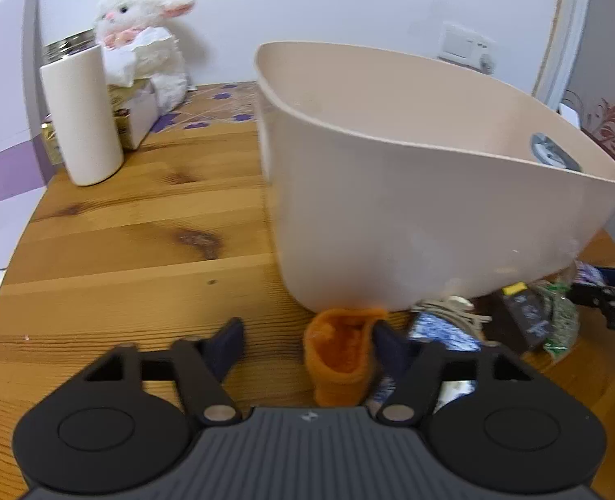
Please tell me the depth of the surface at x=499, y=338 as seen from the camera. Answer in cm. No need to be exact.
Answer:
16 cm
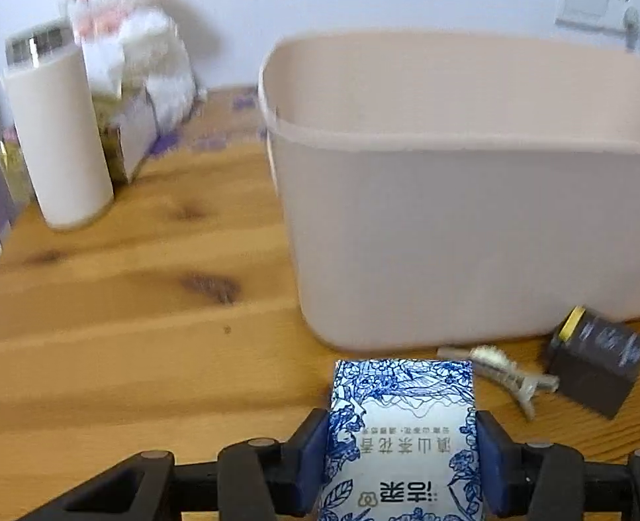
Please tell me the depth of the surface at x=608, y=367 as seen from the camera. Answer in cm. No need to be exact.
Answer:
19 cm
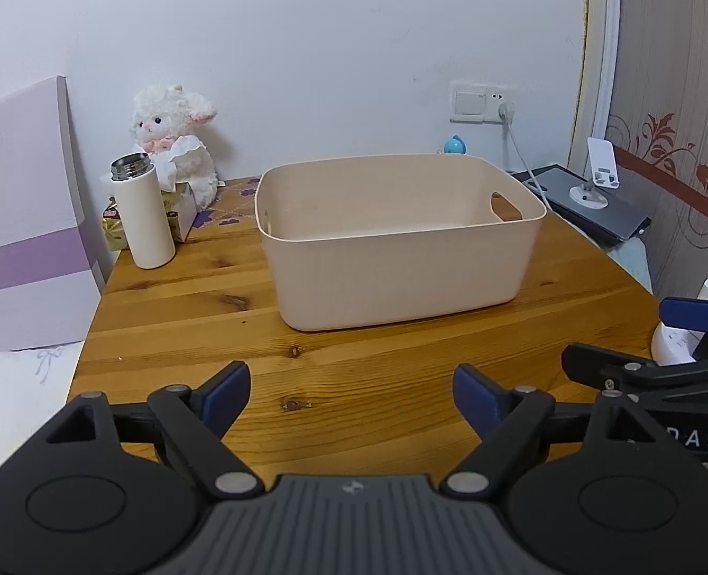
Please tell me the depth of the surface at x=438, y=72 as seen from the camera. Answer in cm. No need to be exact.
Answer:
74 cm
